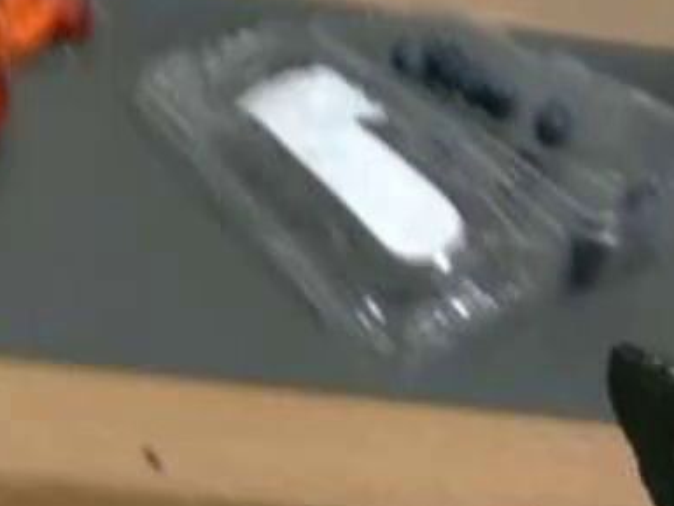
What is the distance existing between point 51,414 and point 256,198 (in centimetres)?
14.8

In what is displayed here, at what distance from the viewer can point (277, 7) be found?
61.2 centimetres

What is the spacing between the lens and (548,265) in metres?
0.376

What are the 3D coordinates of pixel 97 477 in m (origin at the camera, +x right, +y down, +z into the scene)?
(-0.069, 0.048, 0.235)

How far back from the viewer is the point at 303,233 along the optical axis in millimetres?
357

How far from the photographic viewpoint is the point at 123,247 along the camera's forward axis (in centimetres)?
32.9

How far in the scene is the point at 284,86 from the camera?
16.24 inches

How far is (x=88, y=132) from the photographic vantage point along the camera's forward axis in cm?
39.8

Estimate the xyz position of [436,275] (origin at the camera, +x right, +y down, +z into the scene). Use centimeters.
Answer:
(3.6, 0.7, 33.4)

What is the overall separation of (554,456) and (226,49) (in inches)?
11.47

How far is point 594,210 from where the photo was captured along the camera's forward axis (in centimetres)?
41.2

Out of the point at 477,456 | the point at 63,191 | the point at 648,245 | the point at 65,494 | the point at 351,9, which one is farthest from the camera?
the point at 351,9

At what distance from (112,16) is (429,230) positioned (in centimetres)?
28.0

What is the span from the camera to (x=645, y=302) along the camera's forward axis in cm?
38.5

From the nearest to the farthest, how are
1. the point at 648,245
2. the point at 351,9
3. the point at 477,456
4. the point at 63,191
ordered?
the point at 477,456
the point at 63,191
the point at 648,245
the point at 351,9

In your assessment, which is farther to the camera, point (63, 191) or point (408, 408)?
point (63, 191)

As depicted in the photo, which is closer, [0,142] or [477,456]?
[477,456]

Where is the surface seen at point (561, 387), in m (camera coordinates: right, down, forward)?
(0.078, 0.037, 0.322)

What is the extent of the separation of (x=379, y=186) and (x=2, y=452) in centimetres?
18.2

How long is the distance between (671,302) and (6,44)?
335 mm

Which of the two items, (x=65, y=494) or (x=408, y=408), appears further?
(x=408, y=408)

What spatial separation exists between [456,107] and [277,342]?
0.216 meters

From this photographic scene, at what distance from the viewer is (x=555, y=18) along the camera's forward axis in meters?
0.728
